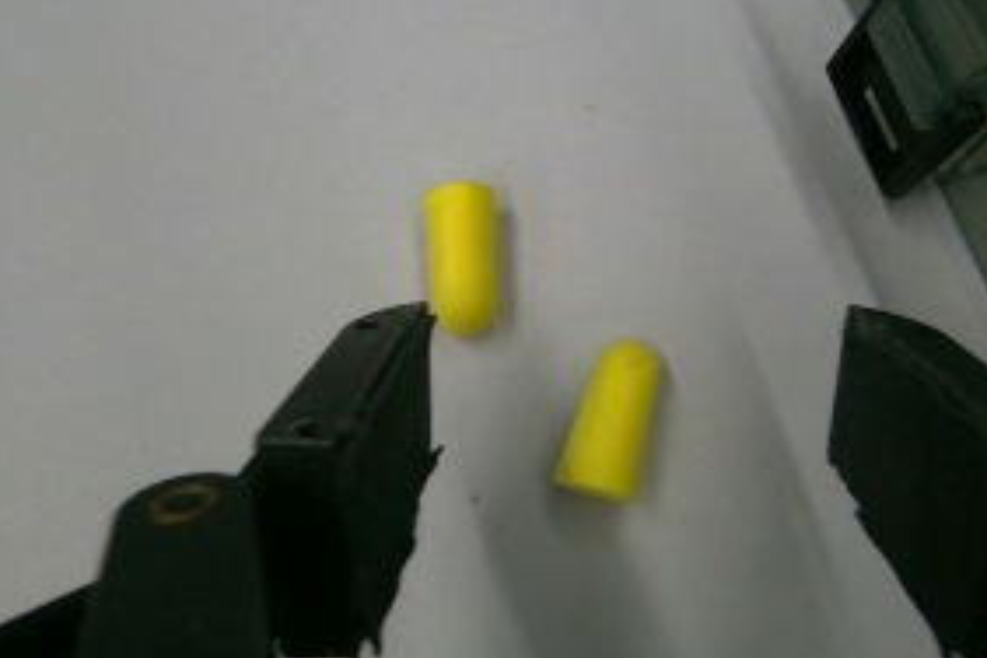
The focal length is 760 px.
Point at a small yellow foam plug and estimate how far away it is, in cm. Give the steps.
Location: (600, 467)
Edges: (591, 495), (642, 343)
Span in pixels = √((642 − 591)² + (495 − 343)²) = 160 px
Actual span ≈ 2.5 cm
Depth = focal length × actual span ÷ span in pixels = 760 × 2.5 ÷ 160 = 11.9 cm
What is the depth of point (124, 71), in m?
0.150
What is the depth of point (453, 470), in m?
0.123
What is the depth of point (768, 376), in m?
0.125
